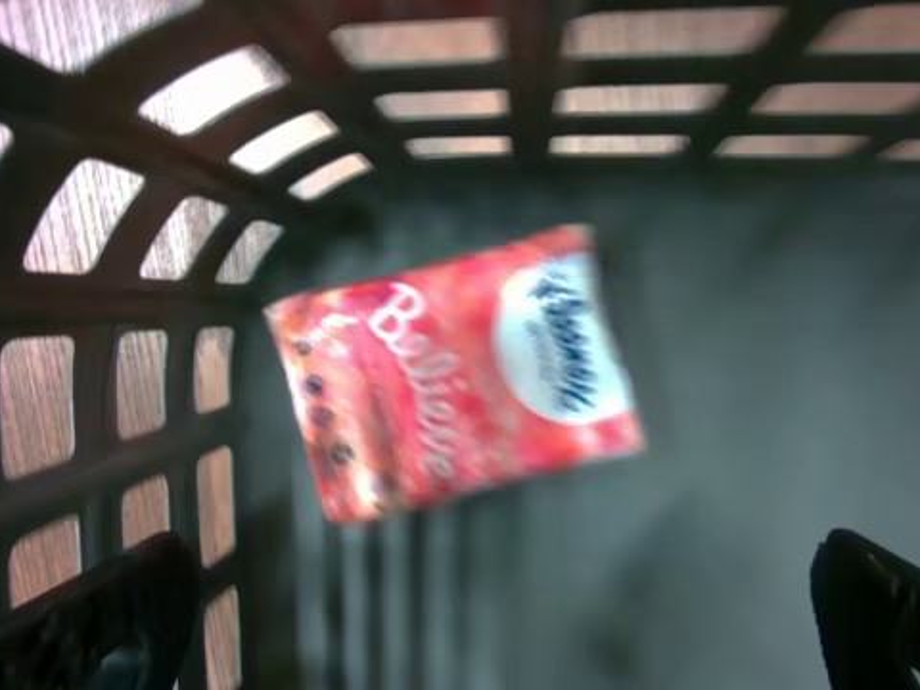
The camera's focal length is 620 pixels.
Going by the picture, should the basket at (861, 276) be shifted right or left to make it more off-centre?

Right

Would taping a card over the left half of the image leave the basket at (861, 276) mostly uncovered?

Yes

